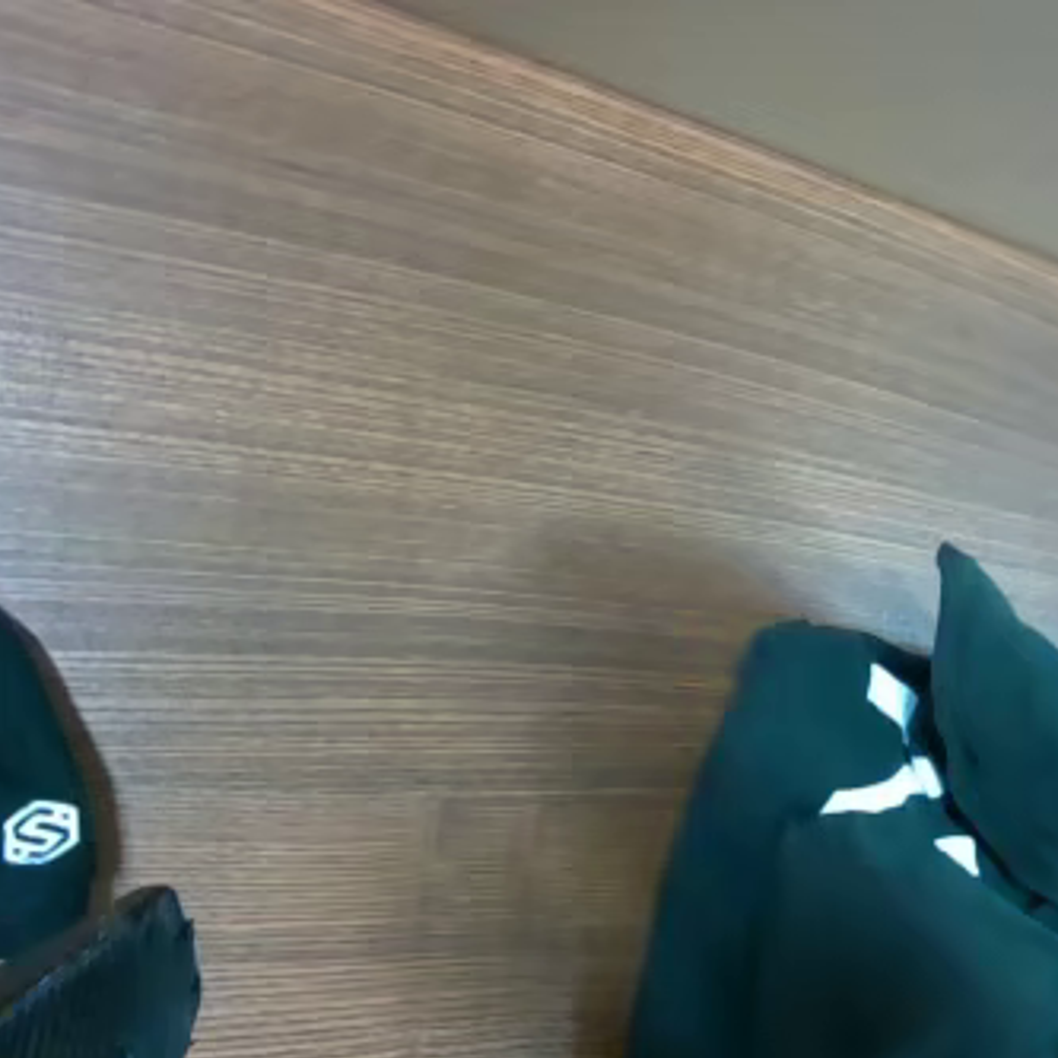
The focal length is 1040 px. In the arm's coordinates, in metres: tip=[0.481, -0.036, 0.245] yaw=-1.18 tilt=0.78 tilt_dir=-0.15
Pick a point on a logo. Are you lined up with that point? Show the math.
Logo: at (42, 830)
Where the gripper would land if it went straight down: (291, 821)
Offset right in the picture ≈ -0.066 m
Offset up in the picture ≈ -0.001 m
Picture right, in the arm's axes = (cos(yaw), sin(yaw)) = (cos(-1.18), sin(-1.18)) = (0.381, -0.925)
Picture up, in the arm's axes = (-sin(yaw), cos(yaw)) = (0.925, 0.381)
Move = offset right · picture right + offset up · picture up = -0.066 · (0.381, -0.925) + (-0.001) · (0.925, 0.381) = (-0.026, 0.061) m
New position = tip + move = (0.481, -0.036) + (-0.026, 0.061) = (0.455, 0.025) m
Distance to move = √((-0.026)² + 0.061²) = 0.066 m
Lined up (within 0.02 m)? 0.066 ≥ 0.02, so no
